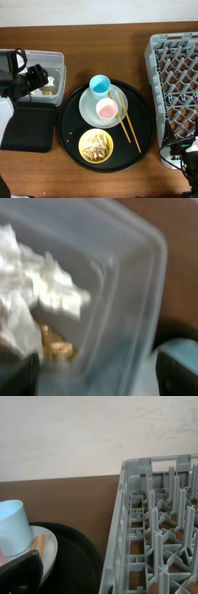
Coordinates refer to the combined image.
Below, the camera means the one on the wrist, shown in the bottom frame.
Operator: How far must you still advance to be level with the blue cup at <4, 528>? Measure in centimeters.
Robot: 16.4 centimeters ahead.
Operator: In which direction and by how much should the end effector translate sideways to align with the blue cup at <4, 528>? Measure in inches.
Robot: That's 7.8 inches to the left.
